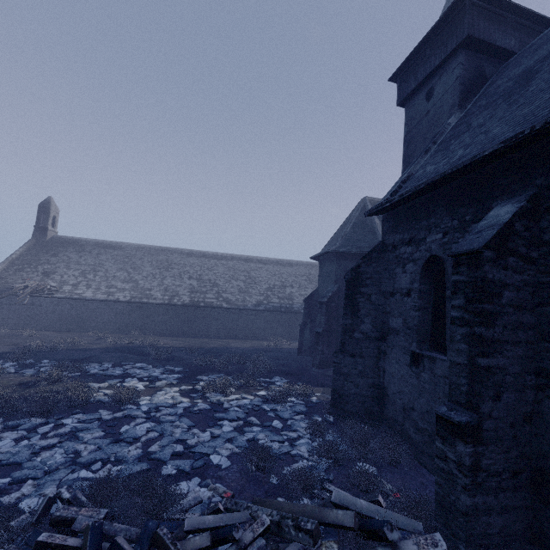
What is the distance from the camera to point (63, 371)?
11.9 m

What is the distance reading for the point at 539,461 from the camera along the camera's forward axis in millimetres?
4582

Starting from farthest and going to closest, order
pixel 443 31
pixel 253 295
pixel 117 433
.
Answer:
pixel 253 295
pixel 443 31
pixel 117 433

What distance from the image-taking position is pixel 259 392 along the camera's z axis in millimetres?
11391

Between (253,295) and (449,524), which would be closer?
(449,524)

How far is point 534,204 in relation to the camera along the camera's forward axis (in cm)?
497

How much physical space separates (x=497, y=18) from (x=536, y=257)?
11389mm

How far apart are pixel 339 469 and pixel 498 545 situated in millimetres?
3043

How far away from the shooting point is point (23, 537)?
413 centimetres

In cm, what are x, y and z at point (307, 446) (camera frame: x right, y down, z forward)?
(87, 461, 739)

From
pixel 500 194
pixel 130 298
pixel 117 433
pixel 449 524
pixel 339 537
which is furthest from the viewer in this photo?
pixel 130 298

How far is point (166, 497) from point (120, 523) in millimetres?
740

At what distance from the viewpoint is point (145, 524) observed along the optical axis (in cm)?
402

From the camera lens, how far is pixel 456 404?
4.80 meters

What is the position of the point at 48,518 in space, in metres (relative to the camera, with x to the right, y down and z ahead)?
(-3.83, 4.12, 4.65)

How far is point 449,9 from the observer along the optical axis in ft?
34.2

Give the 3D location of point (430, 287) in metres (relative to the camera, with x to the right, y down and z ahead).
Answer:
(4.36, 0.35, 7.72)

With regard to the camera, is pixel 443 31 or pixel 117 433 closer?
pixel 117 433

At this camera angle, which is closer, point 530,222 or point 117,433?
point 530,222

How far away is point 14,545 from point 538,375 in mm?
8576

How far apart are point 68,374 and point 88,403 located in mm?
3996

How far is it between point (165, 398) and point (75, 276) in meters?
21.8

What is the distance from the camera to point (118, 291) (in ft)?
82.6
